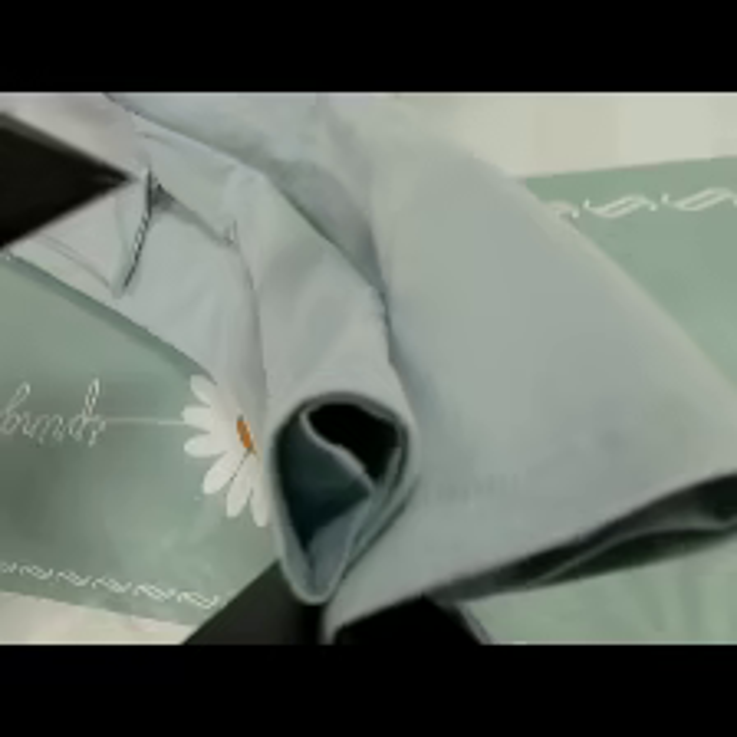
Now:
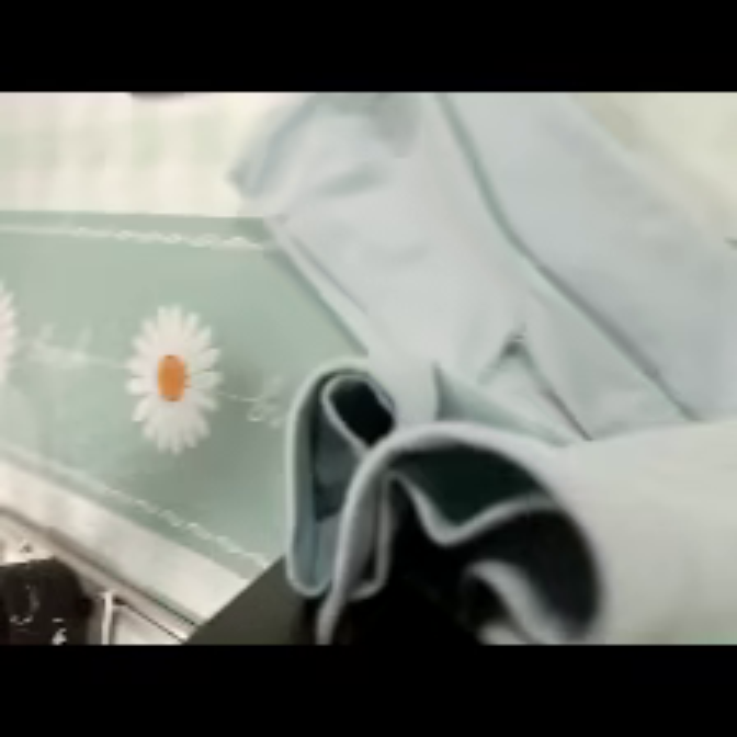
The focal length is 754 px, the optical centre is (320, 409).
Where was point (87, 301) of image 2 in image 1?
out of view
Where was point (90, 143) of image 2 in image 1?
out of view
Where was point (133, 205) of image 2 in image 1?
out of view
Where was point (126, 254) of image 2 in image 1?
out of view
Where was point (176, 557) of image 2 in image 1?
out of view
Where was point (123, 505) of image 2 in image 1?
out of view
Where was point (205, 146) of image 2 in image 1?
out of view
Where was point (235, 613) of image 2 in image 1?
on the gripper
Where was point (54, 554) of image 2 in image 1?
out of view
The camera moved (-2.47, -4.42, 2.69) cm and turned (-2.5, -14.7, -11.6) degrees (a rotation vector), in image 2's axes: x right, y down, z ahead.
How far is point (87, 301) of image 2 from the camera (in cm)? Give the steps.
In image 1: out of view, so can't triangulate
Depth ≈ 71.8 cm
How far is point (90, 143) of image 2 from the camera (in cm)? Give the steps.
In image 1: out of view, so can't triangulate
Depth ≈ 71.4 cm
